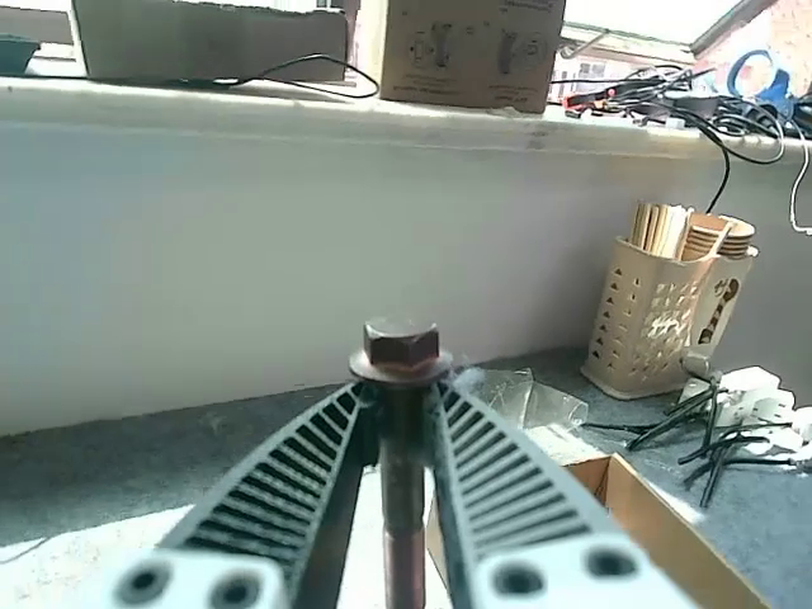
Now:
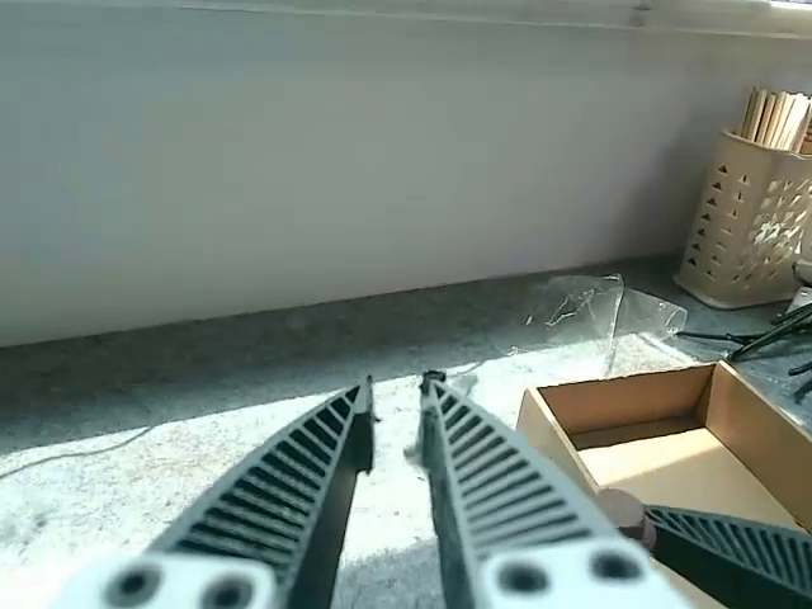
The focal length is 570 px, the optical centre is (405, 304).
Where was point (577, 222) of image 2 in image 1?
[491, 317]
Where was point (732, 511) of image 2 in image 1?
hidden
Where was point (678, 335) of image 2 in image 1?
[582, 426]
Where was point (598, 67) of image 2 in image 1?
[502, 182]
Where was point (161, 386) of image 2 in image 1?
[63, 492]
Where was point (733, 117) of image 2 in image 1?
[625, 226]
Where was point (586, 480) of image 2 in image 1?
hidden
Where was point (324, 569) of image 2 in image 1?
on the gripper
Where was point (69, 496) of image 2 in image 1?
out of view
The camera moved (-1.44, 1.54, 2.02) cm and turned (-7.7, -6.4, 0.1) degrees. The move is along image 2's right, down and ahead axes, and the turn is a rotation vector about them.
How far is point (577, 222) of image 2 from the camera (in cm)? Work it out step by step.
In image 1: (491, 317)
Lens distortion: small
Corrected for the turn = (491, 317) rotated by (7.7, 6.4, -0.1) degrees = (558, 239)
Disparity in x = 558 - 577 = -19 px
Pixels from centre = 558 - 405 = 153 px
Depth = (focal length * move right - pixels from centre * move ahead) / disparity = (570 * (-1.44) - 153 * 2.02) / (-19) = (-820.8 - 309.06) / (-19) = -1129.86 / (-19) = 59.5 cm
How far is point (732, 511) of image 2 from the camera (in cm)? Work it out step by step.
In image 1: hidden, so can't triangulate
Depth ≈ 34.7 cm
